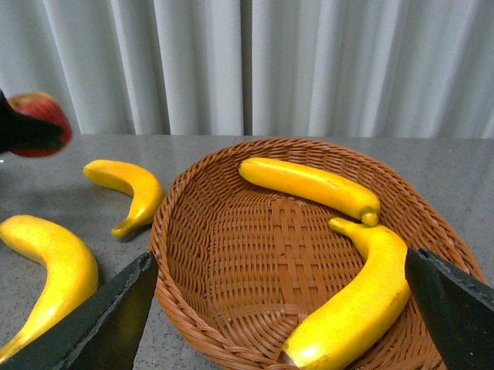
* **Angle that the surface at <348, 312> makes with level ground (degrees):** 2°
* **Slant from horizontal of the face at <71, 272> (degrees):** 11°
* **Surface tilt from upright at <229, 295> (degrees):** 88°
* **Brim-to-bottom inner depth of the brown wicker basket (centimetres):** 5.7 cm
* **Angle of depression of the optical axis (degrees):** 30°
